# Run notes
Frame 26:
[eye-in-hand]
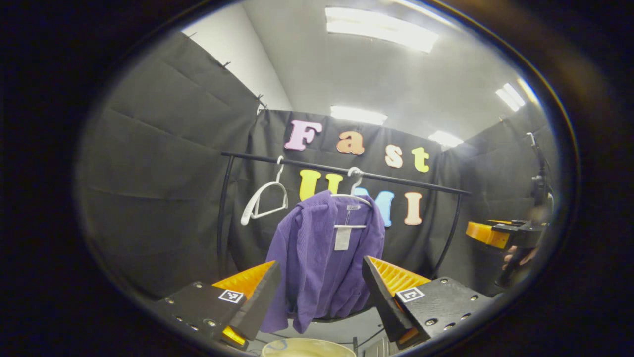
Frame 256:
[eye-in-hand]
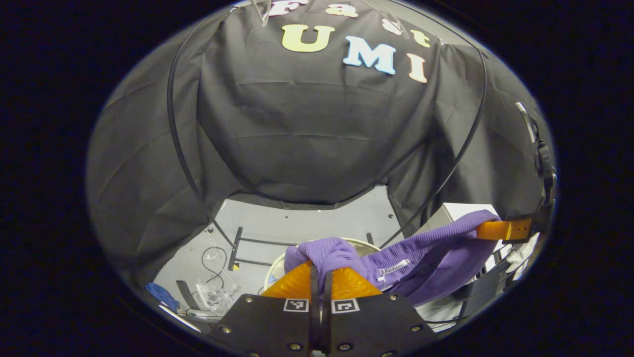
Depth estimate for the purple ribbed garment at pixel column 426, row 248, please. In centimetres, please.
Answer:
15.7 cm
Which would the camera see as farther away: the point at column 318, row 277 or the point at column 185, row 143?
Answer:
The point at column 185, row 143
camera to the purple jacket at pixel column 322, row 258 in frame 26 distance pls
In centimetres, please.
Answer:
37.0 cm
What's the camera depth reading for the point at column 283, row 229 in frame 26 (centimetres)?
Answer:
36.1 cm
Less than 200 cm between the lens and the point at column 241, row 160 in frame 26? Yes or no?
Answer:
Yes
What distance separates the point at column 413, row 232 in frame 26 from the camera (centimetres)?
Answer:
105.2 cm
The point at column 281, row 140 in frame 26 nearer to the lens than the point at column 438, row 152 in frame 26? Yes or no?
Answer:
No
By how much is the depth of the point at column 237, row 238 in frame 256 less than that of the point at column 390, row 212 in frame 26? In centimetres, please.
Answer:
16.3 cm
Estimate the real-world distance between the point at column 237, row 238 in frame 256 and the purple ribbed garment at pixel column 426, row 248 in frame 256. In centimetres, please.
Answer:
115.3 cm
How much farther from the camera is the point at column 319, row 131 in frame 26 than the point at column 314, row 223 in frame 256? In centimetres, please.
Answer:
26.3 cm
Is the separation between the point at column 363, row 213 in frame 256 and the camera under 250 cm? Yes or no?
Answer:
Yes
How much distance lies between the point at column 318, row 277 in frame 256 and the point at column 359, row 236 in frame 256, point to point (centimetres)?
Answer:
107.1 cm
